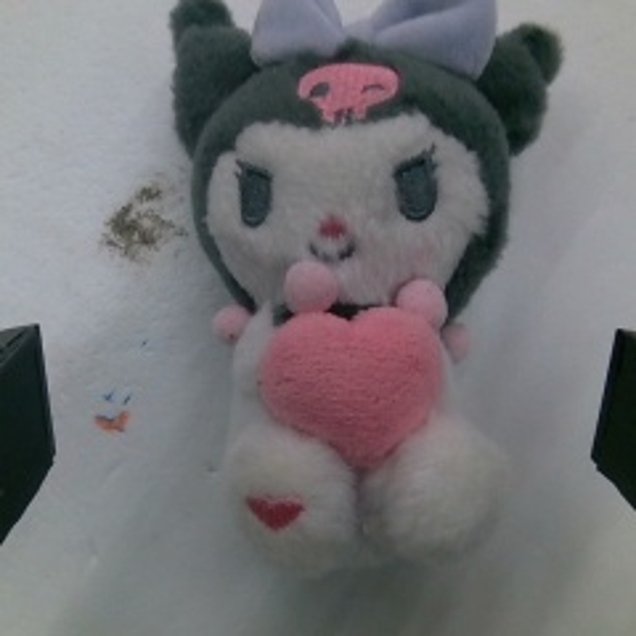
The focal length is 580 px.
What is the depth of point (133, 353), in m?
0.15
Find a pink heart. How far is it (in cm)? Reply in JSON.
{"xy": [353, 377], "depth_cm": 8.8}
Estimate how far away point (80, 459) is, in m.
0.14
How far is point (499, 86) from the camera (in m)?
0.12
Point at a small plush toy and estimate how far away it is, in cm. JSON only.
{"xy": [356, 125], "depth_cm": 10.0}
